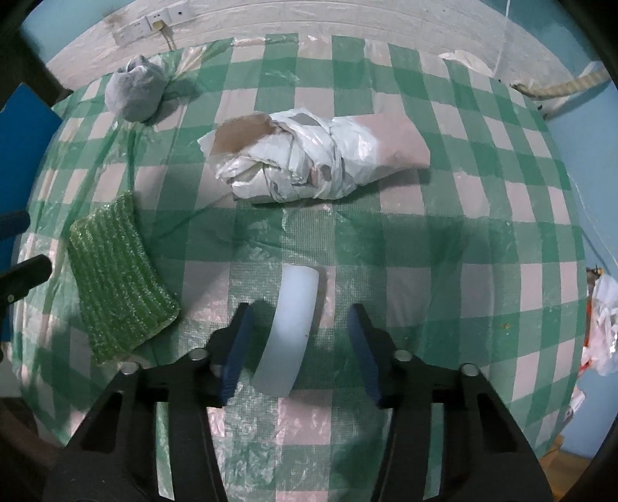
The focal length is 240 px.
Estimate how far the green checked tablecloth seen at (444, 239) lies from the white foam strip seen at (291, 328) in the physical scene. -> 107 millimeters
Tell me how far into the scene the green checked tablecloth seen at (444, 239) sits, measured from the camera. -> 130 millimeters
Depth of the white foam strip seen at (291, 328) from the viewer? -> 115 millimeters
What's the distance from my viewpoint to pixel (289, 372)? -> 110 millimeters
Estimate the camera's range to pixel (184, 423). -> 45 millimeters
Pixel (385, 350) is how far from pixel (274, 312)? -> 65 millimeters
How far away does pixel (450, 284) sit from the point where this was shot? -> 124 millimeters
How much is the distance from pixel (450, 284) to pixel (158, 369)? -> 157 millimeters
